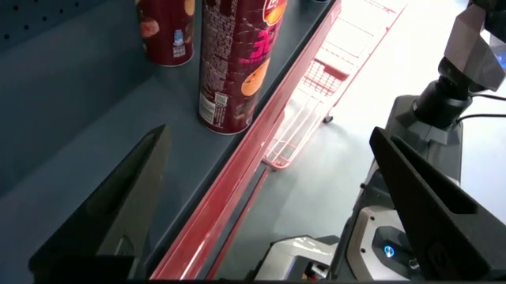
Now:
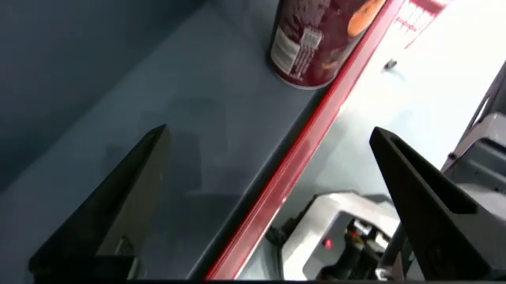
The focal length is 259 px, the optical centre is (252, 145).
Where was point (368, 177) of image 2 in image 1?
[320, 220]
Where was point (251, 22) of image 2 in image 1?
[185, 89]
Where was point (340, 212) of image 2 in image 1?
[296, 257]
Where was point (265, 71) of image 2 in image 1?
[195, 123]
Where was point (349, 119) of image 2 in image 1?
[298, 168]
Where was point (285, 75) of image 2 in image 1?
[210, 125]
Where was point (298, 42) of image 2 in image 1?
[213, 101]
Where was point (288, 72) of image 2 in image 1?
[212, 123]
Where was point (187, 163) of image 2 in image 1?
hidden
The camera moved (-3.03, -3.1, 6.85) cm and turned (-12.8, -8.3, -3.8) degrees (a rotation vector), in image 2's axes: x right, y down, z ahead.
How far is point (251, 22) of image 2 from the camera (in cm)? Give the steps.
In image 1: (185, 89)
Lens distortion: small
Corrected for the turn = (185, 89) rotated by (12.8, 8.3, 3.8) degrees = (226, 23)
Shift in x = 226 − 251 = -25 px
Pixels from centre = 226 − 252 = -26 px
Depth = (focal length × move right − pixels from centre × move ahead) / shift = (259 × (-3.03) − (-26) × 6.85) / (-25) = (-784.77 − (-178.1)) / (-25) = -606.67 / (-25) = 24.3 cm
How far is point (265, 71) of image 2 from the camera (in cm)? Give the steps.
In image 1: (195, 123)
Lens distortion: small
Corrected for the turn = (195, 123) rotated by (12.8, 8.3, 3.8) degrees = (235, 61)
Shift in x = 235 − 265 = -30 px
Pixels from centre = 235 − 252 = -17 px
Depth = (focal length × move right − pixels from centre × move ahead) / shift = (259 × (-3.03) − (-17) × 6.85) / (-30) = (-784.77 − (-116.45)) / (-30) = -668.32 / (-30) = 22.3 cm
